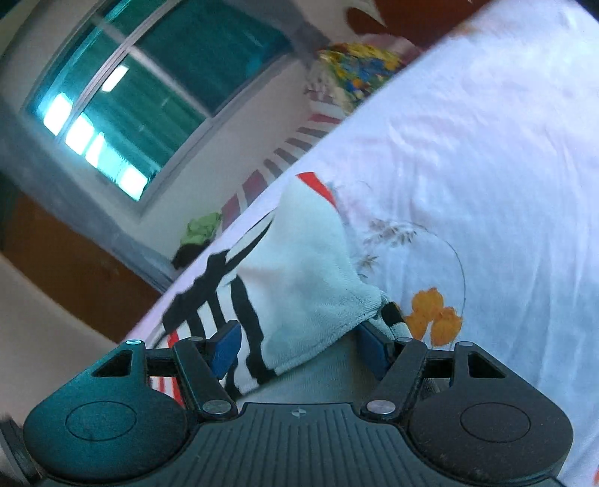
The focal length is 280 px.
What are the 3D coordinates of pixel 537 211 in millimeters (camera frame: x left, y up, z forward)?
(-148, 30, 127)

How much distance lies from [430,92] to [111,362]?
0.420 metres

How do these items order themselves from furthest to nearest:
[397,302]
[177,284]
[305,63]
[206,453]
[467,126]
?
[305,63]
[177,284]
[467,126]
[397,302]
[206,453]

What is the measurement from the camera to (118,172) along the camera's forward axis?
1.702 meters

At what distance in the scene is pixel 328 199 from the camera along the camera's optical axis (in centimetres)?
26.1

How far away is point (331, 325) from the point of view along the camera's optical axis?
16.0 cm

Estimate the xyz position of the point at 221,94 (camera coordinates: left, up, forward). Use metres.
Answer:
(0.563, 1.141, 1.645)

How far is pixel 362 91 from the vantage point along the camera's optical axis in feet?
3.619

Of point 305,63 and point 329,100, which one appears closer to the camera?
point 329,100

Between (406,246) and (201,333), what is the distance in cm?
25.0

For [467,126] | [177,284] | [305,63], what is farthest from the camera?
[305,63]

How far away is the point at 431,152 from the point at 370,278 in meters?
0.141

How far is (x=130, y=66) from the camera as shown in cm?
134.5

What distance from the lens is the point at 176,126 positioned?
66.10 inches

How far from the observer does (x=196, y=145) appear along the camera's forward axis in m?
1.737

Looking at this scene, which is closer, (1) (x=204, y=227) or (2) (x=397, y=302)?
(2) (x=397, y=302)

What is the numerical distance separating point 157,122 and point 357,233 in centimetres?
200.6

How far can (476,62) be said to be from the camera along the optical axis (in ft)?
0.871

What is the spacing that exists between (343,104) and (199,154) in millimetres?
1078

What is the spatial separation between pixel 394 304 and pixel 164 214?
6.743 feet

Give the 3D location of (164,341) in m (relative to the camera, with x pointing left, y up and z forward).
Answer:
(0.213, -0.128, 0.385)

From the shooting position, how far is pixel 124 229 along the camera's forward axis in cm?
181.9

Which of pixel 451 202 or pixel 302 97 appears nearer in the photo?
pixel 451 202
